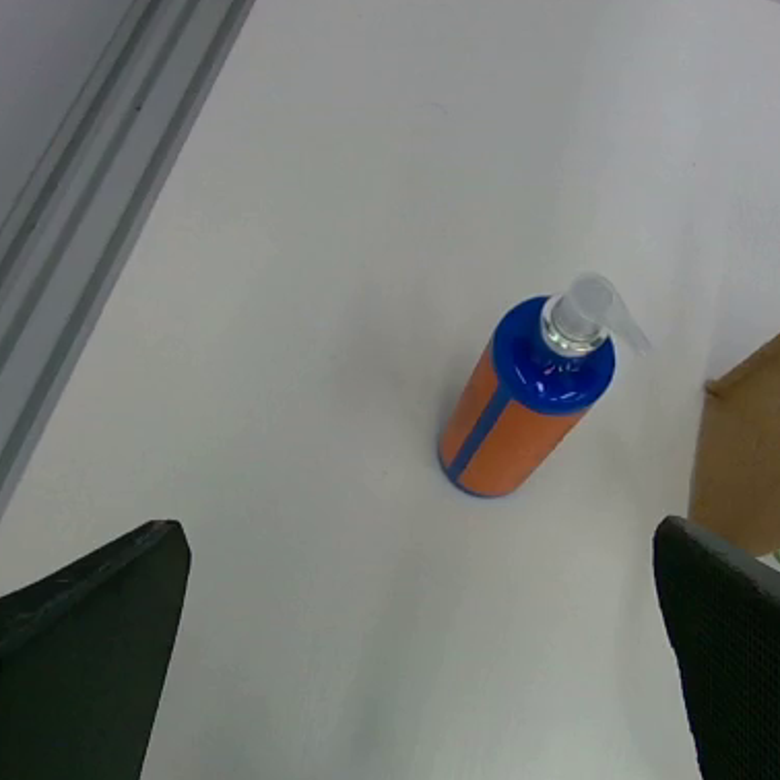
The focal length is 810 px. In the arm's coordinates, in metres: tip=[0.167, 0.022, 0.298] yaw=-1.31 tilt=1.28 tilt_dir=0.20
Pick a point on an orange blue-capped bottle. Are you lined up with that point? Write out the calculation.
Orange blue-capped bottle: at (547, 366)
Going straight down, the gripper lands at: (323, 693)
Gap right in the image ≈ 0.079 m
Gap up in the image ≈ 0.119 m
Image right, in the arm's axes = (cos(yaw), sin(yaw)) = (cos(-1.31), sin(-1.31)) = (0.258, -0.966)
Image up, in the arm's axes = (-sin(yaw), cos(yaw)) = (0.966, 0.258)
Move = gap right · image right + gap up · image up = 0.079 · (0.258, -0.966) + 0.119 · (0.966, 0.258) = (0.135, -0.046) m
Target = tip + move = (0.167, 0.022) + (0.135, -0.046) = (0.302, -0.024) m
Length of the move = √(0.135² + (-0.046)²) = 0.143 m
Lined up (within 0.02 m)? 0.143 ≥ 0.02, so no
